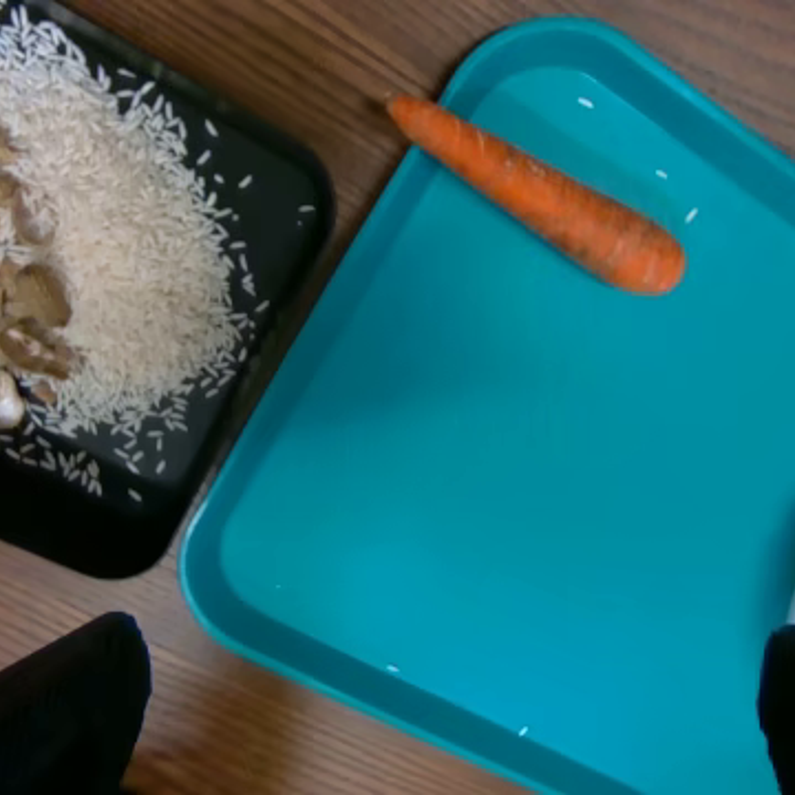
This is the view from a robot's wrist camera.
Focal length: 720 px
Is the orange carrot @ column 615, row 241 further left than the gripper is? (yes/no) No
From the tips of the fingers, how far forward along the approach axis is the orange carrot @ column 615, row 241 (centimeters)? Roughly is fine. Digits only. 20
